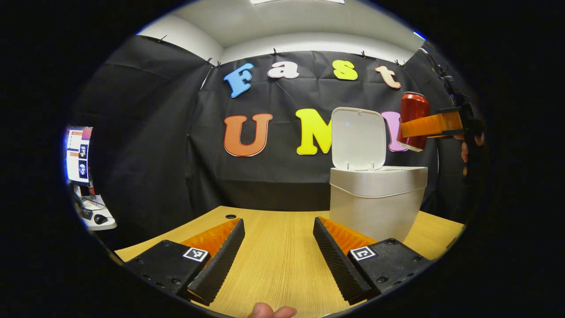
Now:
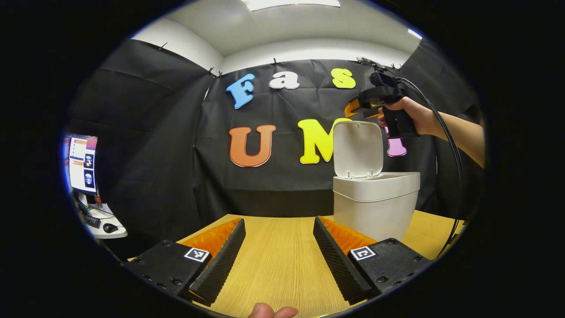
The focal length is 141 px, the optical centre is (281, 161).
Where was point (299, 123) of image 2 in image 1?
[297, 113]
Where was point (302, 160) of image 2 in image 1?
[298, 151]
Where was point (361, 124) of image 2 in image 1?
[362, 112]
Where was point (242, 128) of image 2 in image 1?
[238, 116]
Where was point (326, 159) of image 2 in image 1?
[324, 150]
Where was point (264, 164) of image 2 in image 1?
[258, 154]
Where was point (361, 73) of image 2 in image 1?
[363, 66]
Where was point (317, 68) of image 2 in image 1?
[317, 59]
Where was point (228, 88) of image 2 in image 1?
[226, 77]
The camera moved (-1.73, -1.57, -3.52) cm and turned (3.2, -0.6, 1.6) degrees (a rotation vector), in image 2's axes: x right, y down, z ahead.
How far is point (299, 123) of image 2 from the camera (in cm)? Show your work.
Same point in image 1: (297, 113)
Lens distortion: too large to triangulate
Estimated depth ≈ 80.4 cm
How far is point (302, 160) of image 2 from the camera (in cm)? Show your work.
Same point in image 1: (298, 151)
Lens distortion: small
Without the rotation = (298, 151) rotated by (-3.2, 0.6, -1.6) degrees = (299, 158)
Shift in x = 299 - 302 = -3 px, too small to triangulate
Estimated depth ≈ 77.6 cm
